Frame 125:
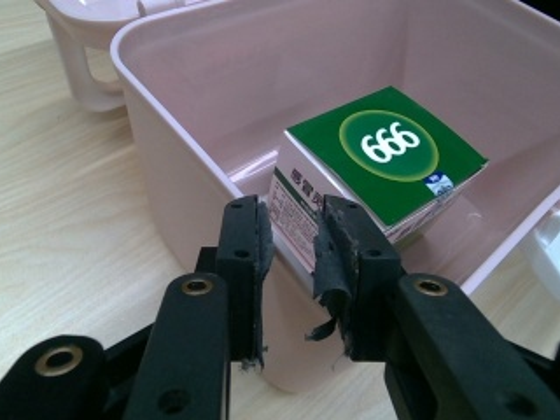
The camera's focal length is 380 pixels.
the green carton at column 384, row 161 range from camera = 0.197 meters
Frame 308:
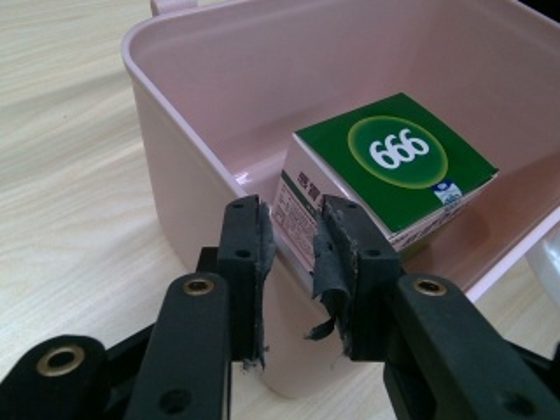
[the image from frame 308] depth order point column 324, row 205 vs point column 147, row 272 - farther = point column 147, row 272
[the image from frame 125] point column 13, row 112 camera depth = 0.279 meters
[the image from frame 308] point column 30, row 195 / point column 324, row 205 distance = 0.222 meters
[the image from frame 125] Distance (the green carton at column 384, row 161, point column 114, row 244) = 0.166 meters
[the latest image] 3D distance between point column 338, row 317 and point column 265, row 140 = 0.203 meters
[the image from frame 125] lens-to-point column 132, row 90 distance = 0.134 meters
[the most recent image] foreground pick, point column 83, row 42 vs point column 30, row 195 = point column 30, row 195
